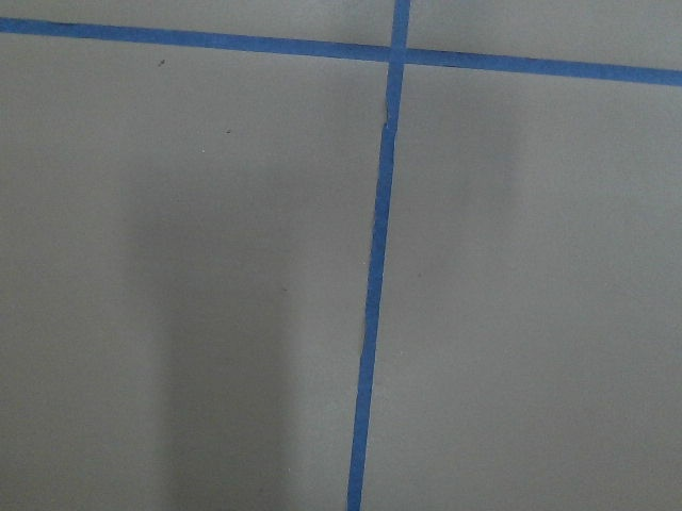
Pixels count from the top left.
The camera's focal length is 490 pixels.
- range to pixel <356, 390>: 346 mm
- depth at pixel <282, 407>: 348 mm
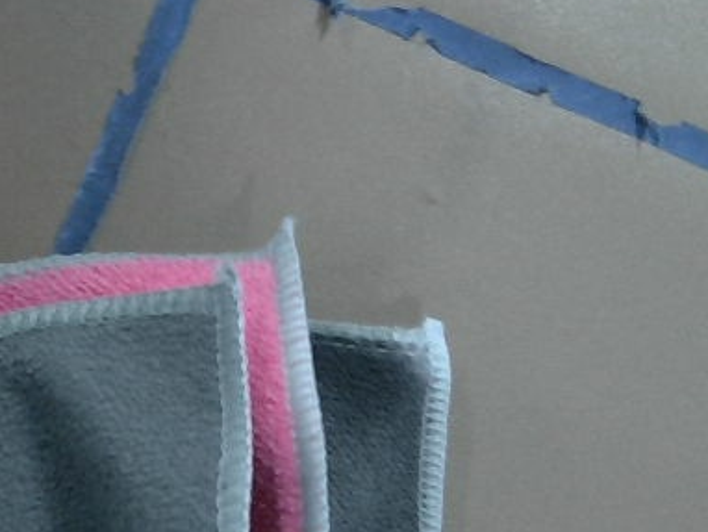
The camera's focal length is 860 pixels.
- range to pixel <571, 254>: 241 mm
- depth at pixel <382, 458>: 202 mm
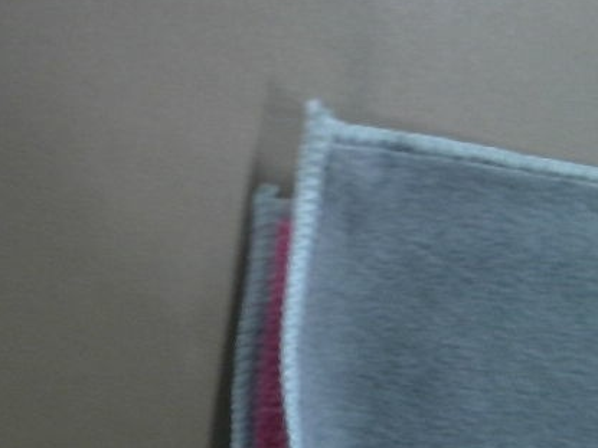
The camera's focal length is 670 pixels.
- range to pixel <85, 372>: 165 mm
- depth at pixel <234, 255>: 175 mm
